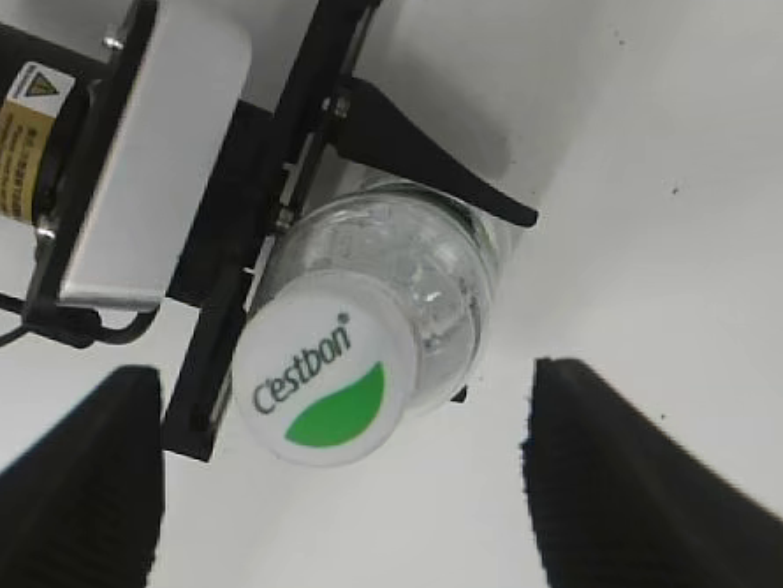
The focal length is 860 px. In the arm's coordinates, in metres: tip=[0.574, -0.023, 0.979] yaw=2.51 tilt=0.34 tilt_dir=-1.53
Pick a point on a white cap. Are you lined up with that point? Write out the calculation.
White cap: at (326, 360)
Where the gripper would land: (375, 375)
Error right in the picture ≈ -0.008 m
Error up in the picture ≈ 0.003 m
Picture right, in the arm's axes = (cos(yaw), sin(yaw)) = (cos(2.51), sin(2.51)) = (-0.807, 0.590)
Picture up, in the arm's axes = (-sin(yaw), cos(yaw)) = (-0.590, -0.807)
Move = error right × picture right + error up × picture up = -0.008 × (-0.807, 0.590) + 0.003 × (-0.590, -0.807) = (0.005, -0.007) m
Goal = tip + move = (0.574, -0.023) + (0.005, -0.007) = (0.579, -0.030) m
Distance to move = √(0.005² + (-0.007)²) = 0.009 m
Lined up (within 0.02 m)? 0.009 < 0.02, so yes
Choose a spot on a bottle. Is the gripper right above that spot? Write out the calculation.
Bottle: at (373, 301)
Where the gripper would land: (375, 375)
Error right in the picture ≈ -0.001 m
Error up in the picture ≈ 0.012 m
Picture right, in the arm's axes = (cos(yaw), sin(yaw)) = (cos(2.51), sin(2.51)) = (-0.807, 0.590)
Picture up, in the arm's axes = (-sin(yaw), cos(yaw)) = (-0.590, -0.807)
Move = error right × picture right + error up × picture up = -0.001 × (-0.807, 0.590) + 0.012 × (-0.590, -0.807) = (-0.006, -0.010) m
Goal = tip + move = (0.574, -0.023) + (-0.006, -0.010) = (0.568, -0.033) m
Distance to move = √((-0.006)² + (-0.010)²) = 0.012 m
Lined up (within 0.02 m)? 0.012 < 0.02, so yes
